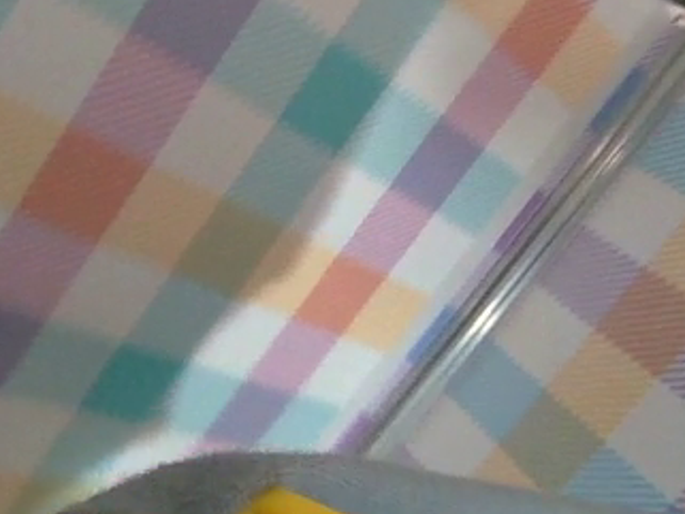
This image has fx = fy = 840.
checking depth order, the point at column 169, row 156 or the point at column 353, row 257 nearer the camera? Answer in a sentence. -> The point at column 169, row 156 is closer.
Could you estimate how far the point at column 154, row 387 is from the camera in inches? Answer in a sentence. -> I'd say 33.6 inches.
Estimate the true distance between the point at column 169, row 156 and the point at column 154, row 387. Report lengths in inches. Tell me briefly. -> 10.6 inches
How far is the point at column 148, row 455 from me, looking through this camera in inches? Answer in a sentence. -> I'd say 35.7 inches.
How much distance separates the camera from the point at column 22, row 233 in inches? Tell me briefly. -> 26.3 inches, roughly.
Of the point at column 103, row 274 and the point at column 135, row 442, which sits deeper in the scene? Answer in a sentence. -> The point at column 135, row 442 is farther.
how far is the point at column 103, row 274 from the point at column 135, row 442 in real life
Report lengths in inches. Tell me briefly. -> Estimated: 9.2 inches.
